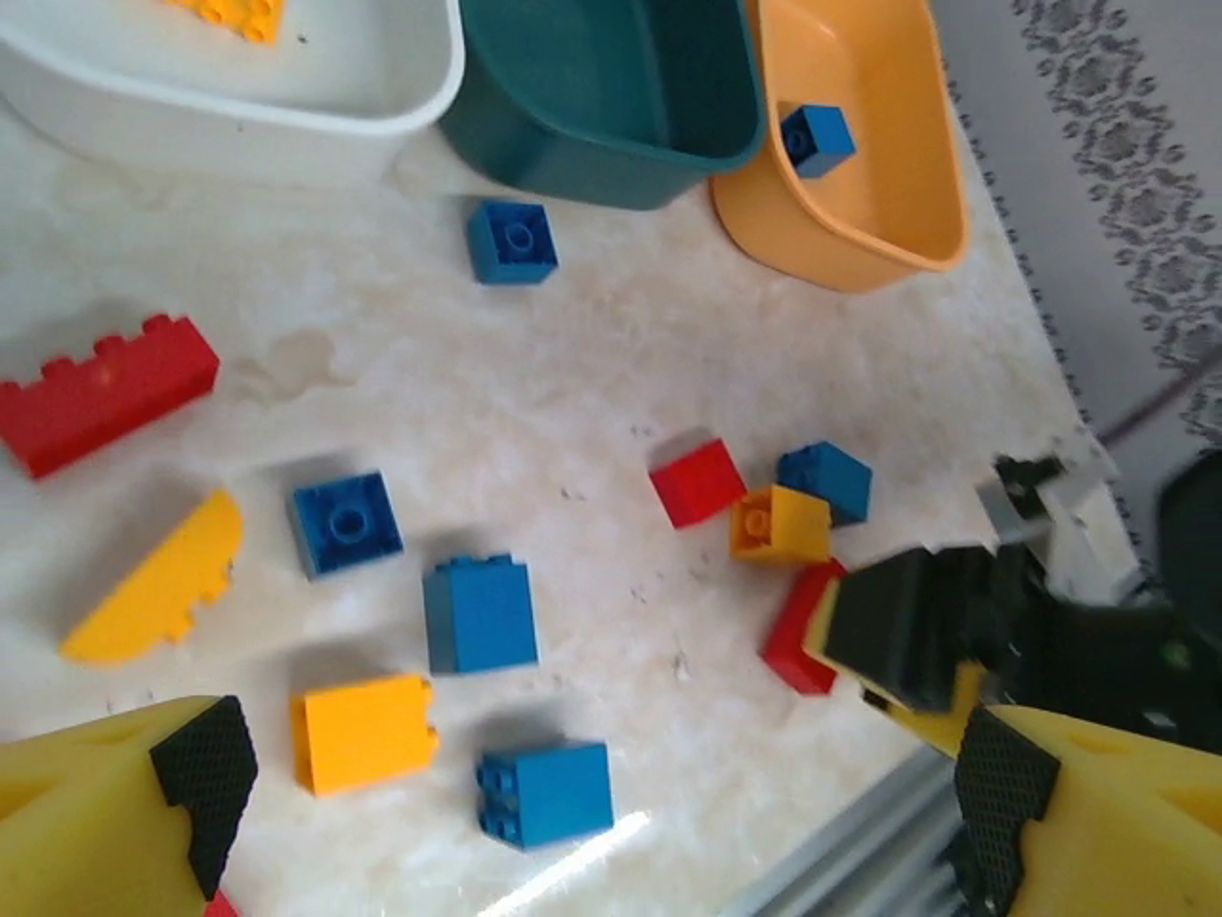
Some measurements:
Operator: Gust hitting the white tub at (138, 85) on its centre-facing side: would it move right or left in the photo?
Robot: Left.
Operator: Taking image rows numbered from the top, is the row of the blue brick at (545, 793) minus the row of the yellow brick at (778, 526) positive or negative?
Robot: Positive.
